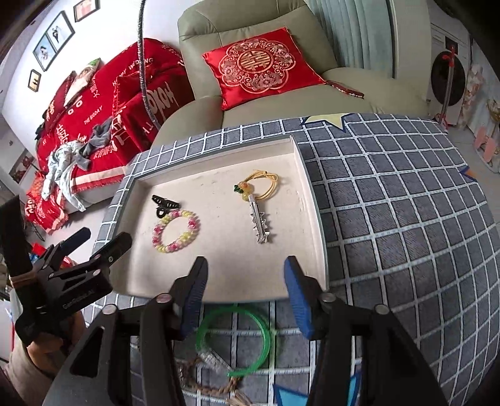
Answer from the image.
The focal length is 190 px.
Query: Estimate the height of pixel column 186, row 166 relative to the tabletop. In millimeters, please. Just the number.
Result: 22
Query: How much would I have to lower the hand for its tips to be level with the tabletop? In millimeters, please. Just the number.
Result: 73
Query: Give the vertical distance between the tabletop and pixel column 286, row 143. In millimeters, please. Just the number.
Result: 21
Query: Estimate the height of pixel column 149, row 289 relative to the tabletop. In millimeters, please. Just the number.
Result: 0
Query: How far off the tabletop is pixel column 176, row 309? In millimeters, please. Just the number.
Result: 126
